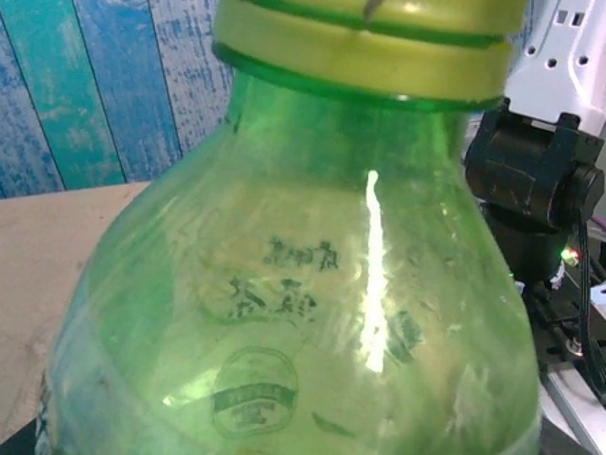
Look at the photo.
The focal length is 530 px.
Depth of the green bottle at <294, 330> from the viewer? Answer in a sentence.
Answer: The green bottle at <294, 330> sits 2.4 inches from the camera.
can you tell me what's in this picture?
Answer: a close-up of a see-through green bottle with a yellow-green cap, with painted-looking boards behind it and some black and white equipment on the right.
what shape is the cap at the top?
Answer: round, like a short cylinder
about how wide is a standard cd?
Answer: a standard cd is about 12 centimeters across.
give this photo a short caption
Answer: a green bottle up close in front of a robot setup.
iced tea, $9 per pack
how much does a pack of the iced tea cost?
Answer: $9
